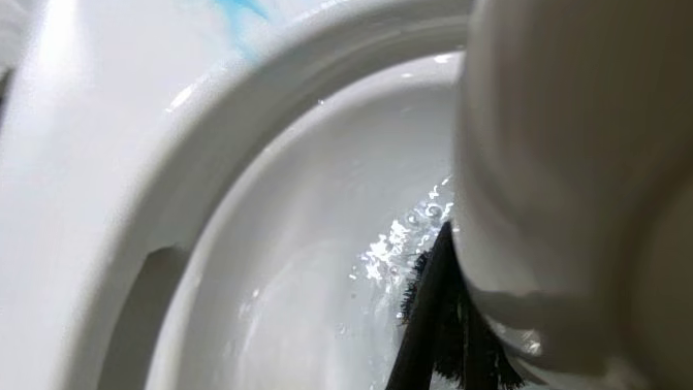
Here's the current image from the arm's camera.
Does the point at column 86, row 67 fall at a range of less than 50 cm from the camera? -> Yes.
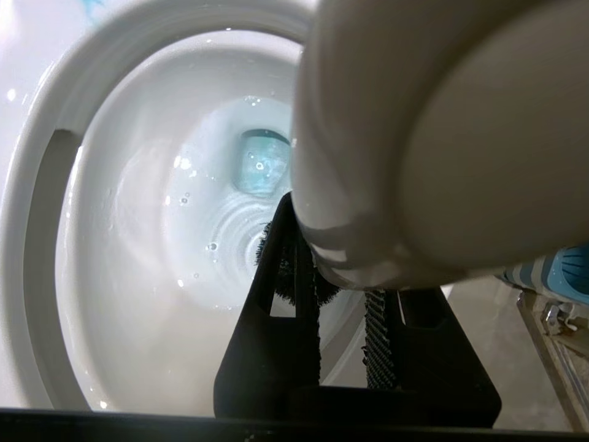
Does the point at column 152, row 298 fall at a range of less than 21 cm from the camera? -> No.
